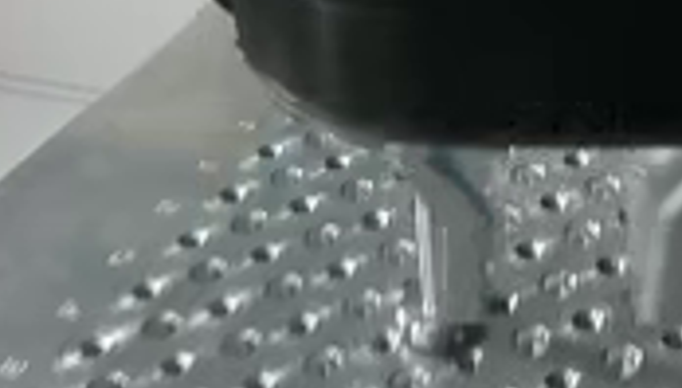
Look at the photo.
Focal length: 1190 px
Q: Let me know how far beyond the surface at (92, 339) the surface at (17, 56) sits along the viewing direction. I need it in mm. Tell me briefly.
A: Estimated 1497mm.
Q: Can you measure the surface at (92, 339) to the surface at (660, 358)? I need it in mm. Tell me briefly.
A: About 125mm.
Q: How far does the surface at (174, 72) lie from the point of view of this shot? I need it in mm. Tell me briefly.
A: Estimated at 369mm.
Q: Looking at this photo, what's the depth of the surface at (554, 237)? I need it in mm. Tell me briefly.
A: Roughly 283mm.
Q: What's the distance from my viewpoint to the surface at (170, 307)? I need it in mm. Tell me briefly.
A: Estimated at 277mm.
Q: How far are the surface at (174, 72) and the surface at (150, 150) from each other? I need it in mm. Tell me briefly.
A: ~44mm
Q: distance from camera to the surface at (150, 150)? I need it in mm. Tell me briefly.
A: About 333mm from the camera.
